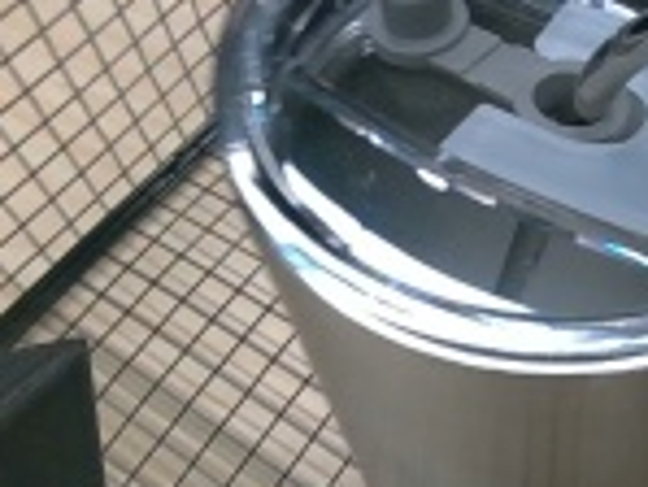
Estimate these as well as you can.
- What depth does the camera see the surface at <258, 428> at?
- 28.6 centimetres, roughly.
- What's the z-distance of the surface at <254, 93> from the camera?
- It's roughly 12.0 centimetres from the lens.
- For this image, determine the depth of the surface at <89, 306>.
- Depth: 32.4 centimetres.
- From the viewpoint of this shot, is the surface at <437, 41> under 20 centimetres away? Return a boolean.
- true
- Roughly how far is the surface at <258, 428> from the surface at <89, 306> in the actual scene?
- Roughly 7.6 centimetres.
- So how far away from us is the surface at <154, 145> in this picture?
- Estimated at 36.0 centimetres.
